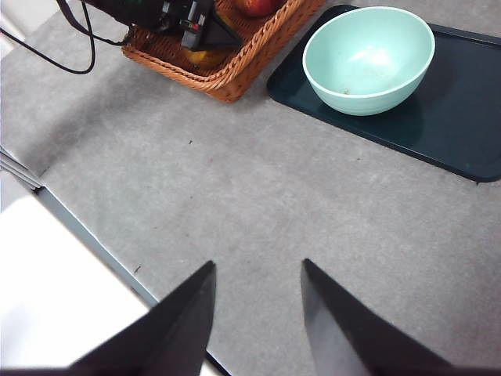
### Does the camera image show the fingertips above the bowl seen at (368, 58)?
no

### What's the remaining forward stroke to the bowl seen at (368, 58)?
31.4 centimetres

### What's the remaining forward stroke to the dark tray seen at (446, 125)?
23.2 centimetres

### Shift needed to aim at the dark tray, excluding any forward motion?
right by 18.0 centimetres, up by 0.4 centimetres

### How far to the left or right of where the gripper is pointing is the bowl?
right by 12.3 centimetres

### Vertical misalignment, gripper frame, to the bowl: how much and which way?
up by 6.3 centimetres

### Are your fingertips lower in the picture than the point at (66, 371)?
no

